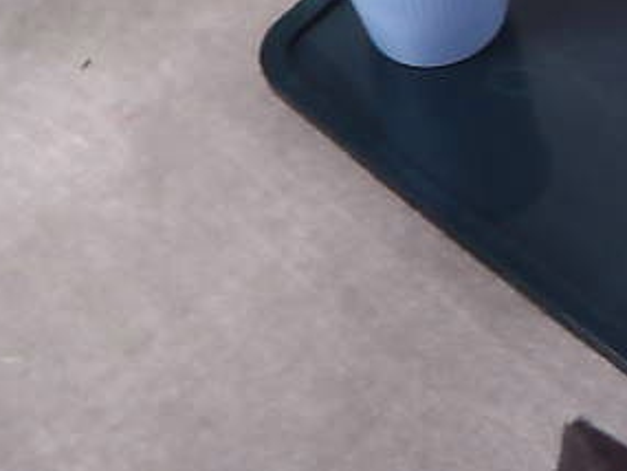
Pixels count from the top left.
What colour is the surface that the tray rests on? Light grey
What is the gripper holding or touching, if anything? The gripper doesn't appear to be holding or touching anything.
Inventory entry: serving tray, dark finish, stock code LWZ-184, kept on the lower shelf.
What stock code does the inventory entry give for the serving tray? The stock code given for the serving tray is LWZ-184.
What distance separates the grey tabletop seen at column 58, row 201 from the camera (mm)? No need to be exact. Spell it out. four hundred twenty millimetres
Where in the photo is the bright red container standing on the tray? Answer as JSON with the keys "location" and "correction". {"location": "near the top edge, partly out of view", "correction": "the container is light blue, not bright red"}
